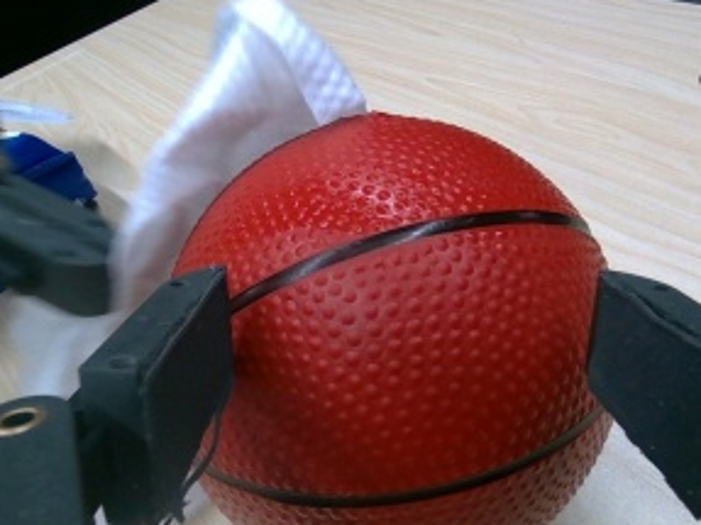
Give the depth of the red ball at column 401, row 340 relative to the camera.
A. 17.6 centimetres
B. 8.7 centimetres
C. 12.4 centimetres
B
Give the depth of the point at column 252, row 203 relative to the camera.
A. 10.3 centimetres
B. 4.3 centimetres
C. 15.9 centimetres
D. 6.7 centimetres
A
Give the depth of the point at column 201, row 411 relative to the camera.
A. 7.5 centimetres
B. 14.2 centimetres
A
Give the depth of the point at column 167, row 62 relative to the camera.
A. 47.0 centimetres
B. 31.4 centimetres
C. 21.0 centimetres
A
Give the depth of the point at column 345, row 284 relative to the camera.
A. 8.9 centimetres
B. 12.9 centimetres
A
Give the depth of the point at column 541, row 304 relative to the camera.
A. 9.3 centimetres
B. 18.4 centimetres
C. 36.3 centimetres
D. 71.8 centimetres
A
